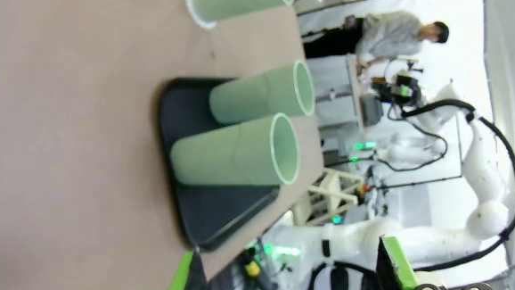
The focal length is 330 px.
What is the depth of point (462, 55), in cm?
298.7
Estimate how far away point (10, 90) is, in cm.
23.6
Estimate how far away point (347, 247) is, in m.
0.904
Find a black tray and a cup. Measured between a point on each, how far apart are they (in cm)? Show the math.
Black tray: at (213, 211), depth ≈ 50.5 cm
Cup: at (255, 153), depth ≈ 36.4 cm
Offset in the image plane ≈ 12.6 cm
Depth offset = 50.5 − 36.4 = 14.1 cm
Total distance = √(offset in the image plane² + depth offset²) = √(12.6² + 14.1²) = 18.9 cm
